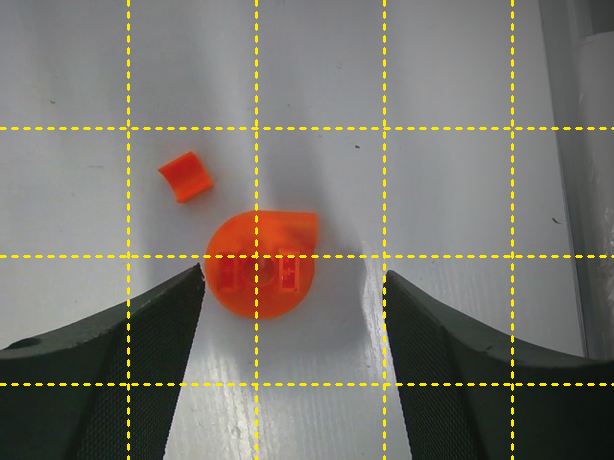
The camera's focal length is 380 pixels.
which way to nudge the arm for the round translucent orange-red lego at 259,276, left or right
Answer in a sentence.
To line up with the round translucent orange-red lego at 259,276, the gripper must shift left.
